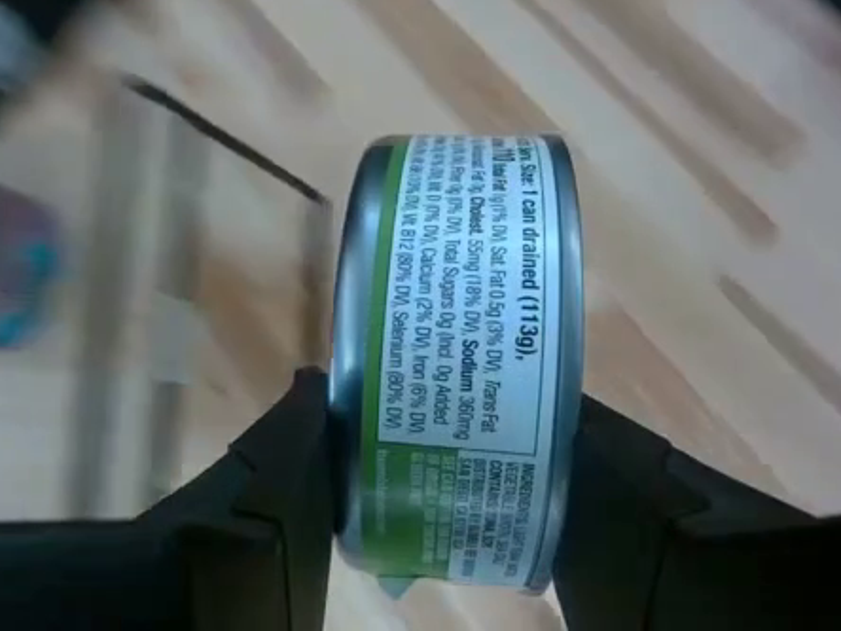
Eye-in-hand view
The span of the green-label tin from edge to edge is 0.033 metres.
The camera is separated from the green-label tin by 0.080 metres.
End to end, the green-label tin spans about 0.070 metres.
